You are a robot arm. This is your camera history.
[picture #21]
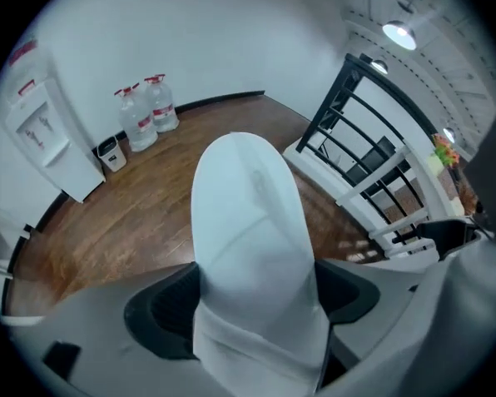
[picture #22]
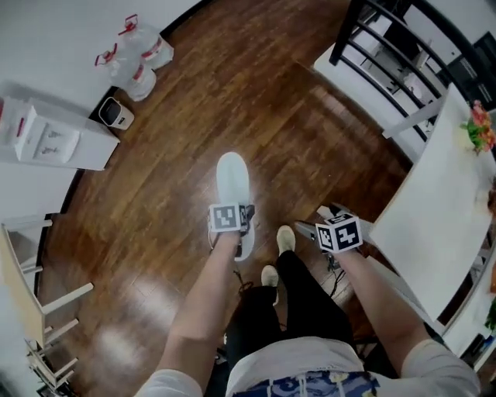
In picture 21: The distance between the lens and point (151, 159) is 90.1 cm.
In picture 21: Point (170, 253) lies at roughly 60.9 cm from the camera.
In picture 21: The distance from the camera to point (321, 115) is 79.7 cm.
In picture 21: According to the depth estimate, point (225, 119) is 136.1 cm from the camera.
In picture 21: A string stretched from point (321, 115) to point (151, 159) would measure 142.5 cm.
